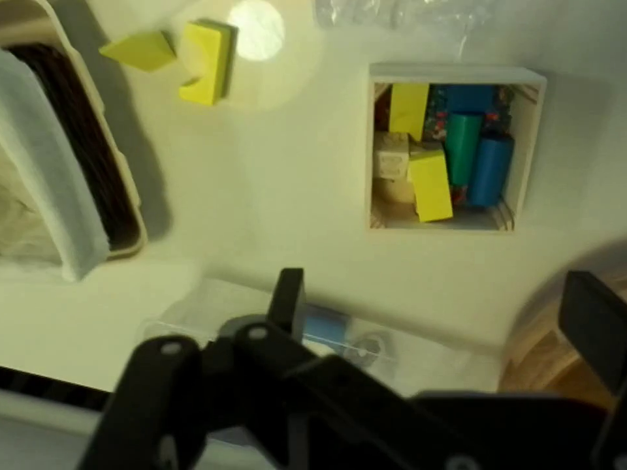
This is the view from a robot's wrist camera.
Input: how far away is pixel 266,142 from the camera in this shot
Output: 17.5 in
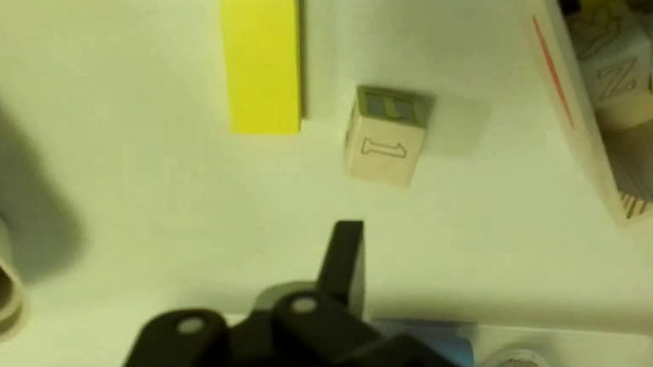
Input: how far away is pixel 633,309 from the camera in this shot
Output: 13.9 in
